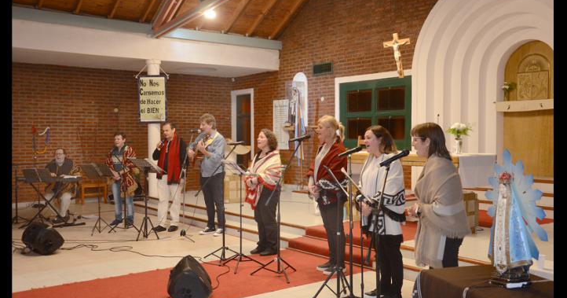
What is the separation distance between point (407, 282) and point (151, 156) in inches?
275

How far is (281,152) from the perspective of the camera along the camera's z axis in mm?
12781

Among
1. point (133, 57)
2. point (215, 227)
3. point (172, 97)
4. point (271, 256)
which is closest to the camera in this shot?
point (271, 256)

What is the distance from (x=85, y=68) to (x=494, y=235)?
1103 cm

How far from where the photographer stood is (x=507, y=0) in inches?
340

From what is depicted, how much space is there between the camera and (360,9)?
1077cm

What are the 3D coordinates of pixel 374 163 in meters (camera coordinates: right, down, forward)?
(0.77, 0.12, 4.55)

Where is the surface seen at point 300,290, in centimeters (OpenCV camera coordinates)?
(16, 137, 519)

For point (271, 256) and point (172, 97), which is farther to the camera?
point (172, 97)

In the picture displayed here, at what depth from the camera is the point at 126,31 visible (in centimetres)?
1053

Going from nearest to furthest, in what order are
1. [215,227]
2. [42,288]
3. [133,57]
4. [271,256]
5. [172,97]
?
[42,288]
[271,256]
[215,227]
[133,57]
[172,97]

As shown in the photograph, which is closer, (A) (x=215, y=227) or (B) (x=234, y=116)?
(A) (x=215, y=227)

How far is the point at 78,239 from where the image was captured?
7.82 m

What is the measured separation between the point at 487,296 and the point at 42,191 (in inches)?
431

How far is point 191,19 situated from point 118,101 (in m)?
4.05

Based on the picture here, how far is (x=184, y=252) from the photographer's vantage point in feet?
22.6

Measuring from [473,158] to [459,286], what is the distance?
5.10 meters

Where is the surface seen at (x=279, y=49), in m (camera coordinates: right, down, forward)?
(-0.08, -2.34, 12.75)

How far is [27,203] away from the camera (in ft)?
37.2

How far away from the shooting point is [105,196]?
38.4 ft

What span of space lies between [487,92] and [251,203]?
511 cm

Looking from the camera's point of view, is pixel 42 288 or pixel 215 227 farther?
pixel 215 227

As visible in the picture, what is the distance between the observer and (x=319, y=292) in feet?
15.4
